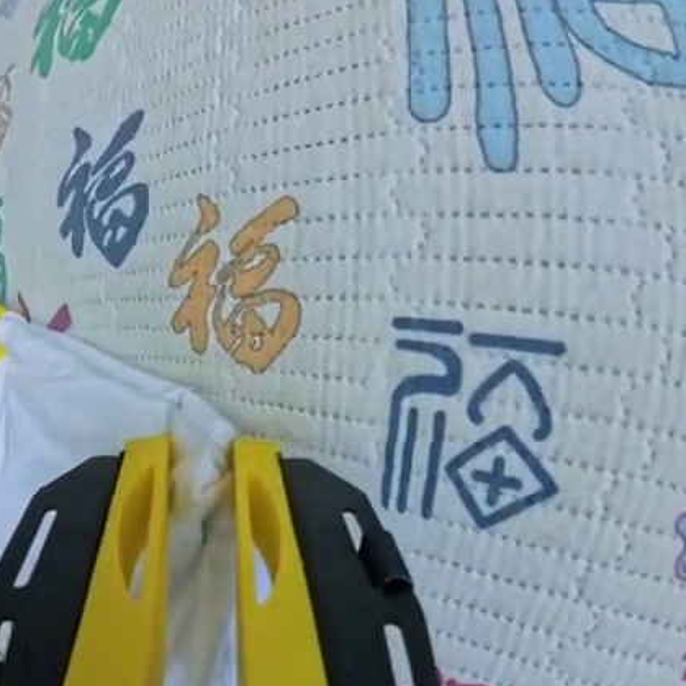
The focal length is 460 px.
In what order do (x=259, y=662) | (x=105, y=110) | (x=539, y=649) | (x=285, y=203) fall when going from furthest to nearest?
(x=105, y=110), (x=285, y=203), (x=539, y=649), (x=259, y=662)

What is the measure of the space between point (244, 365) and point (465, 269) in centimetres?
8.5

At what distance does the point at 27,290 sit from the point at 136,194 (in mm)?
121

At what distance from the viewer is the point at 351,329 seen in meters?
0.152

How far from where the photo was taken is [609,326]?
0.119 m

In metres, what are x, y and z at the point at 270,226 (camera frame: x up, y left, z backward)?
(0.042, 0.024, -0.163)

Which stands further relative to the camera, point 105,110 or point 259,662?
point 105,110

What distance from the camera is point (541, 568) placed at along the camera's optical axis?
12.4 centimetres

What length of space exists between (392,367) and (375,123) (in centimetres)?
7.8

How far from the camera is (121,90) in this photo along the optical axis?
198 mm

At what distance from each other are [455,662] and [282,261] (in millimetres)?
150

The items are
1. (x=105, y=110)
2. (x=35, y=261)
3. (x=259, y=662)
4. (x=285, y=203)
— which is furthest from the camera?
(x=35, y=261)

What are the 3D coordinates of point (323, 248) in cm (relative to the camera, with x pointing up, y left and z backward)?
(3.1, 0.6, -15.5)

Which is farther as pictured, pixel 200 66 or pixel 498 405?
pixel 200 66

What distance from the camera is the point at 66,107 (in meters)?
0.221

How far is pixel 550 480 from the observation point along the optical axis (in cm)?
12.5

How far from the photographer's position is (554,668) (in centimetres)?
11.8

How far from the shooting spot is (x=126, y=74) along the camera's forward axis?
0.645 ft

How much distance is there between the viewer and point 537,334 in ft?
0.419

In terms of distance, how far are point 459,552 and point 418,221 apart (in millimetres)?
101

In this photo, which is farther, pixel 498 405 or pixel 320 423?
pixel 320 423

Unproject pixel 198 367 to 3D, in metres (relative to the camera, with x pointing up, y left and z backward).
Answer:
(-0.009, 0.058, -0.180)

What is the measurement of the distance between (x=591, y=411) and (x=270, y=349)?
4.15 inches
